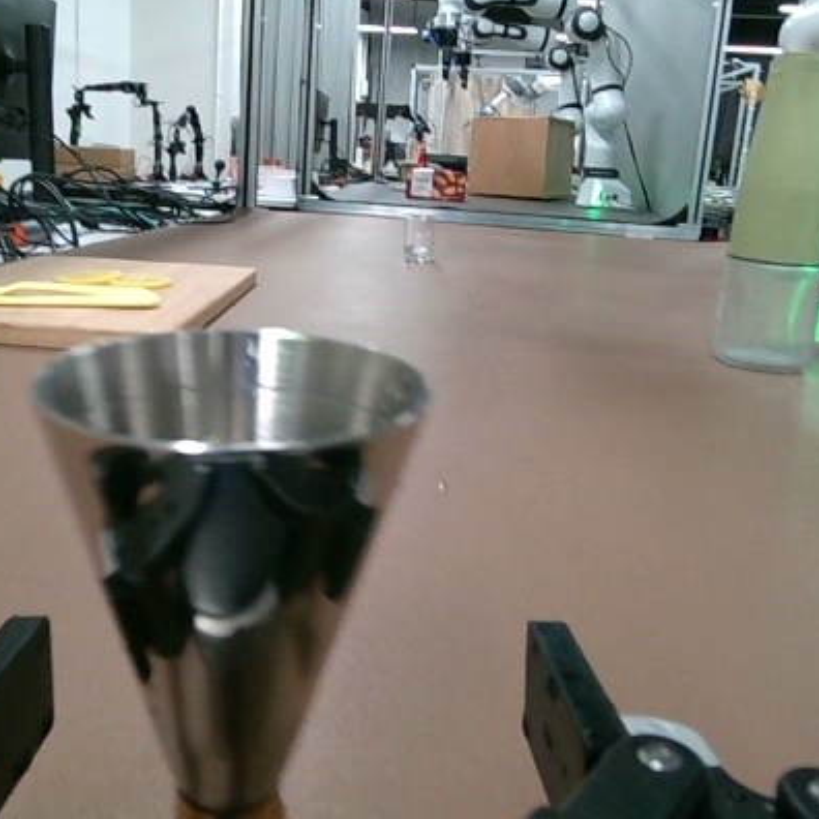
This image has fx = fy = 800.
1. alignment move for the metal jigger at pixel (232,462)? Use inches.
Left by 0 in, then up by 2 in
